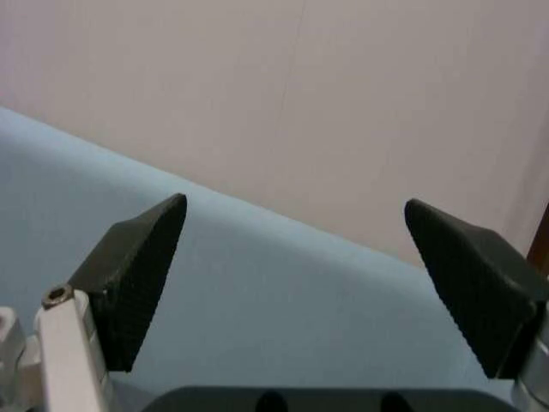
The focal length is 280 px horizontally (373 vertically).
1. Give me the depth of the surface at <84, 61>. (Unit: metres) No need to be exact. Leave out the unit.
0.67
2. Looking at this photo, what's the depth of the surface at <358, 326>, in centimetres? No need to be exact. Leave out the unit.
67
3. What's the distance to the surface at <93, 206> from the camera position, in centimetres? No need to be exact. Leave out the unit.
61
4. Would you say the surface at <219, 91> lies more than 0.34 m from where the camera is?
Yes.
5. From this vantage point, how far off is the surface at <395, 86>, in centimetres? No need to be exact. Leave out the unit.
71
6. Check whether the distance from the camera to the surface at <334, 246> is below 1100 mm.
Yes.
